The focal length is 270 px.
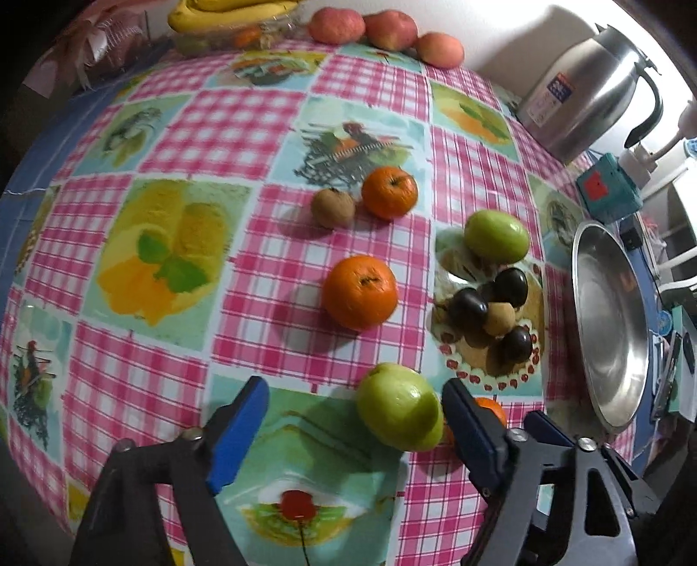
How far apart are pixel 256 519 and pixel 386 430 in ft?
0.31

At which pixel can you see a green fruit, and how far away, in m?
(399, 412), 0.114 m

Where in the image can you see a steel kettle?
(584, 91)

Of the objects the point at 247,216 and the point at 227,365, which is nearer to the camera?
the point at 227,365

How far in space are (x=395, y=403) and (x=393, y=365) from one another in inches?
0.83

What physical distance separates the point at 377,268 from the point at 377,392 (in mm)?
60

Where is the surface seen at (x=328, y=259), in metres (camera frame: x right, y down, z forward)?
(-0.015, -0.029, 0.162)

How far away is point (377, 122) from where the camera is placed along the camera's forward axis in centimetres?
20.1

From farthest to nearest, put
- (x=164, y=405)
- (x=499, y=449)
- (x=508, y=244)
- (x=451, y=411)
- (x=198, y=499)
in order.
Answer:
(x=508, y=244) → (x=164, y=405) → (x=451, y=411) → (x=499, y=449) → (x=198, y=499)

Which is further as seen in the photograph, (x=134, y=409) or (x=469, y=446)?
(x=134, y=409)

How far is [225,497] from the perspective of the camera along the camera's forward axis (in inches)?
4.36

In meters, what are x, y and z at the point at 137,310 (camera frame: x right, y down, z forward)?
(-0.138, 0.003, 0.130)

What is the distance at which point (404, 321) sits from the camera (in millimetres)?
162

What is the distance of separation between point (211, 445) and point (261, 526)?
0.10 metres

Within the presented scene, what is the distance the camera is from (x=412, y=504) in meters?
0.13

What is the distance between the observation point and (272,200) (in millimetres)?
165

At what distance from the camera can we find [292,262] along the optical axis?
6.20 inches

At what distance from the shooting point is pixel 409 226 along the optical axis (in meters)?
0.18

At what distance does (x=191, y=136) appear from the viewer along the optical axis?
0.17 metres

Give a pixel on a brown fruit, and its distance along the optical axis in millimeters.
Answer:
[333,208], 148 millimeters
